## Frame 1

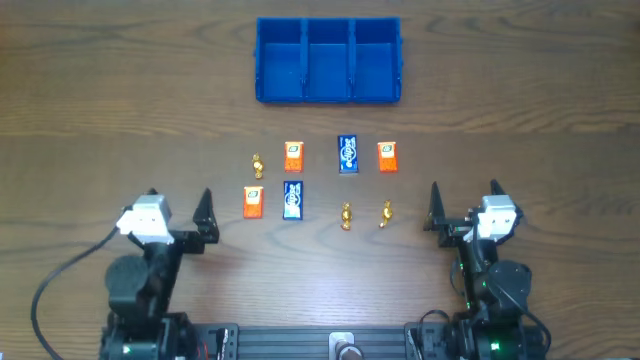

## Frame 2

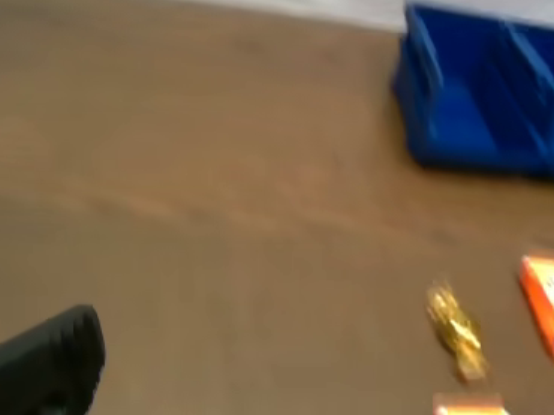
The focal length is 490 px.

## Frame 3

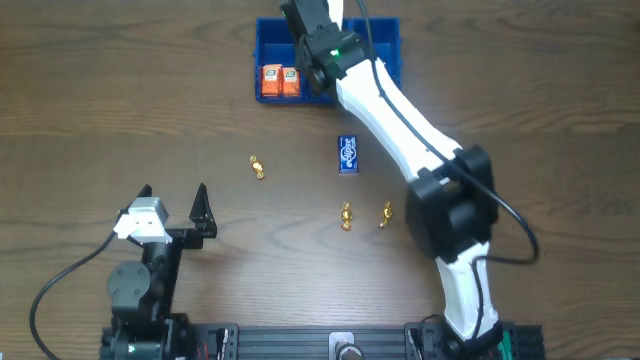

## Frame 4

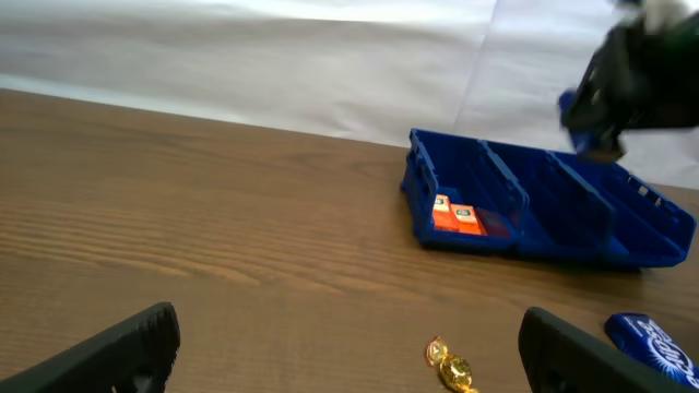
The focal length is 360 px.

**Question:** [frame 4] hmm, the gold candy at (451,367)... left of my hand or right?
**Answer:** right

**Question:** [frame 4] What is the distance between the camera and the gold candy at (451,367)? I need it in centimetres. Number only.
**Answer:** 26.4

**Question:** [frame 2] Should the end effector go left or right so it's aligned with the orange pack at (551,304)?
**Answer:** right

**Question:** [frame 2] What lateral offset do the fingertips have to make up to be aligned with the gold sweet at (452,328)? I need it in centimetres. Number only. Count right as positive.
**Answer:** +6.3

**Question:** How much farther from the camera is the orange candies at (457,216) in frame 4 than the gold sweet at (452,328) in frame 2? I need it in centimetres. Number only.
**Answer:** 12.7

